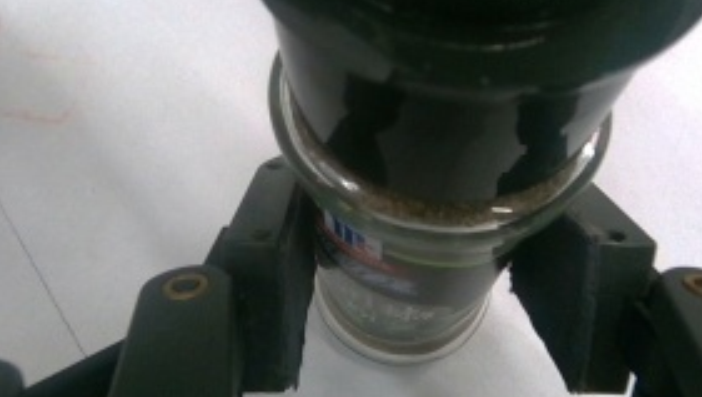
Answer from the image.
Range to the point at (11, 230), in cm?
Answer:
14.2
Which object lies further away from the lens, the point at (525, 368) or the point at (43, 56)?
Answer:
point at (43, 56)
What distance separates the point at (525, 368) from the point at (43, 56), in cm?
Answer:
16.4
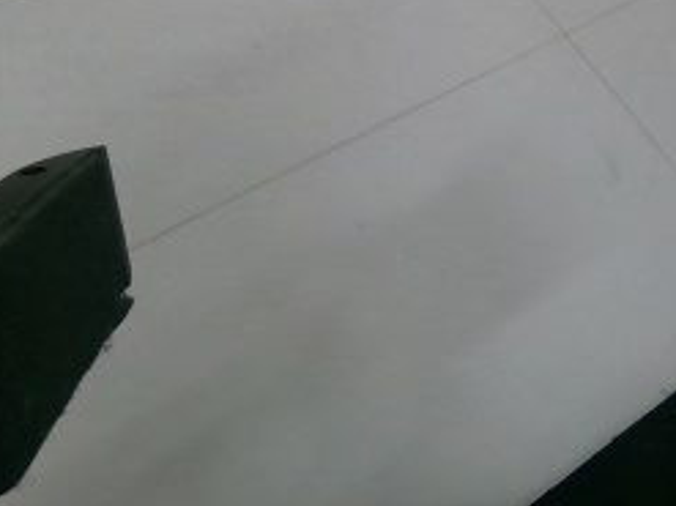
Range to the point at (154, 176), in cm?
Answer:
16.8
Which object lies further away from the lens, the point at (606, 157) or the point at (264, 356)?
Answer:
point at (606, 157)
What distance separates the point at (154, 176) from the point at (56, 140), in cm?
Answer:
2.9
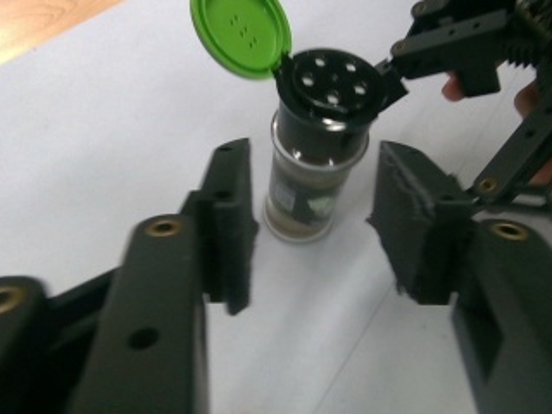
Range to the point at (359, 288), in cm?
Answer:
20.6
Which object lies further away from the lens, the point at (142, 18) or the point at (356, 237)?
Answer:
point at (142, 18)
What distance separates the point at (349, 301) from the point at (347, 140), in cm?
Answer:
10.0
